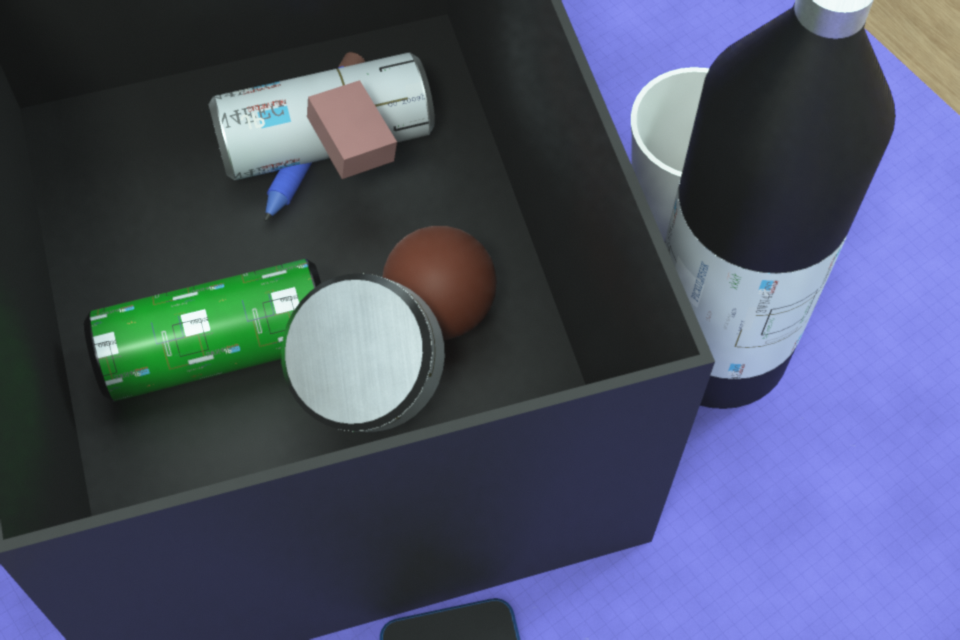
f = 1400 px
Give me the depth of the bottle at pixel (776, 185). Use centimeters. Approx. 62.1cm
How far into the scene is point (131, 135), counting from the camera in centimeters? Approx. 90.4cm
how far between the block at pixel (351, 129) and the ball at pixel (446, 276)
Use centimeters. Approx. 11.2cm
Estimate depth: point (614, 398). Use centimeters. Approx. 58.9cm
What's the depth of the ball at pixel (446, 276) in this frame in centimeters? Approx. 78.3cm
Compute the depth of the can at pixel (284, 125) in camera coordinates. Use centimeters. Approx. 85.1cm
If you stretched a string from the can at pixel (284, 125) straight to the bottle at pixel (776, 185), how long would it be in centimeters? Approx. 34.6cm
